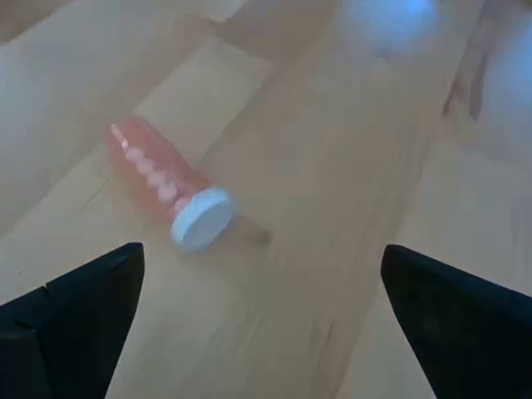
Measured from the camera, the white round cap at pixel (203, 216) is 13.6 cm away.
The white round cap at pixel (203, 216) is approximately 2.8 cm in width.
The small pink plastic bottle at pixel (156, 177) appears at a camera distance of 15.7 cm.
